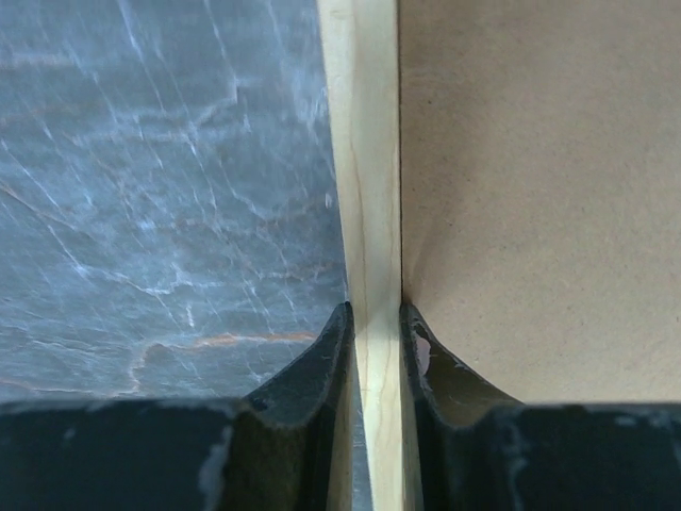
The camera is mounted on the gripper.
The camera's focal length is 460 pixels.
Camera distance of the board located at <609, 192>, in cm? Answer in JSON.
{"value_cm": 11.7}
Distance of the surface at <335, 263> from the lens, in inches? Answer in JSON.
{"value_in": 6.0}
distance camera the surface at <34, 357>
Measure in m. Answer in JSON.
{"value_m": 0.220}
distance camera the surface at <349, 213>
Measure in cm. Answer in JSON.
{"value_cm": 13.5}
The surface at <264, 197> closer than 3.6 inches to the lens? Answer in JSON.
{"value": false}
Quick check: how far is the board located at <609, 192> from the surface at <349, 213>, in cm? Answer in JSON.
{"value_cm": 7.2}
